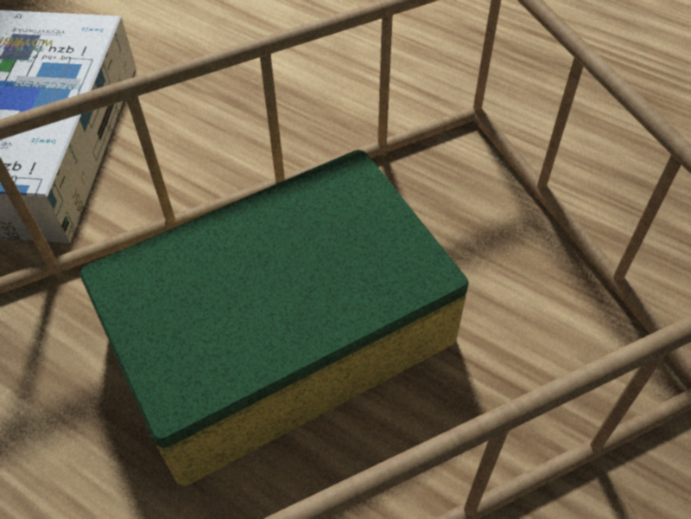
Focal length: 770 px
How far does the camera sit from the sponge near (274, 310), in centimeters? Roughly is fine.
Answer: 24 cm
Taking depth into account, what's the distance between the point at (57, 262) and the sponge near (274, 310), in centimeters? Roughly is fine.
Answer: 10 cm
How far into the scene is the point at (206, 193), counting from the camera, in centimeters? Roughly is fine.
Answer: 33 cm
